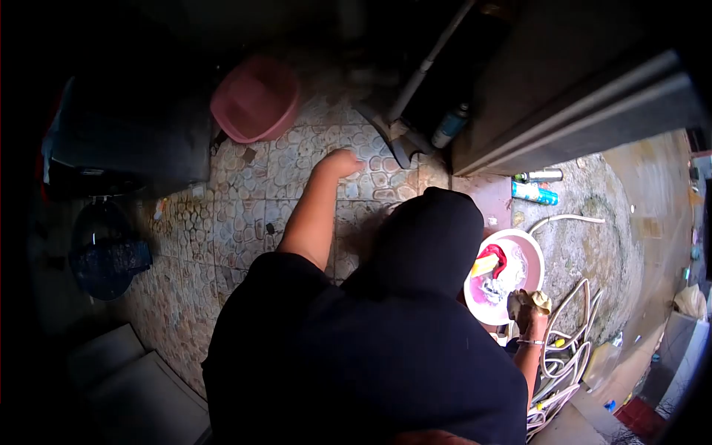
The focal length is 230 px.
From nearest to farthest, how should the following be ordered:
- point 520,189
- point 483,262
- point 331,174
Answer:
1. point 331,174
2. point 483,262
3. point 520,189

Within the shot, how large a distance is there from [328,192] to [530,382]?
1.876 feet

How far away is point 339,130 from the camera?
0.809 m

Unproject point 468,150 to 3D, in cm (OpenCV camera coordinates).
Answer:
(28.9, -24.1, 62.6)

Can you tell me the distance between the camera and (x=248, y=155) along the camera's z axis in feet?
2.662

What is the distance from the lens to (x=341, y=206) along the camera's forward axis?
0.823 metres

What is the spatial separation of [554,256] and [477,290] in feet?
1.774

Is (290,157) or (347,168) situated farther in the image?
(290,157)

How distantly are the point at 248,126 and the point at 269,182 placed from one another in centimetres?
24.7

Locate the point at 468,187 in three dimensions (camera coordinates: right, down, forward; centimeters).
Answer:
(35.2, -15.7, 79.2)

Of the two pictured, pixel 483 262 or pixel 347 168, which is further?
pixel 483 262

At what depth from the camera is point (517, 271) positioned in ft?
2.476

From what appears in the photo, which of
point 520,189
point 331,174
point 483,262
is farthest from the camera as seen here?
point 520,189

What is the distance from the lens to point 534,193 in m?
0.792

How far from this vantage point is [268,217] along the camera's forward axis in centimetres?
83.0

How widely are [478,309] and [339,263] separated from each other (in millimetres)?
550

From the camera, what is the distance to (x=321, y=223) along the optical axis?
14.10 inches

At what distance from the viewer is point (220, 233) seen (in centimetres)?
84.6

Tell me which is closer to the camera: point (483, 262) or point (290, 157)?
point (483, 262)

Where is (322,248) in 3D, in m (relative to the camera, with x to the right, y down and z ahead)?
(-0.080, 0.028, 0.346)

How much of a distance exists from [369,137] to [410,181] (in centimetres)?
22.8

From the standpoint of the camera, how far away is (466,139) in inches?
24.66

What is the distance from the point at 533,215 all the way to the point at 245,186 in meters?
1.259
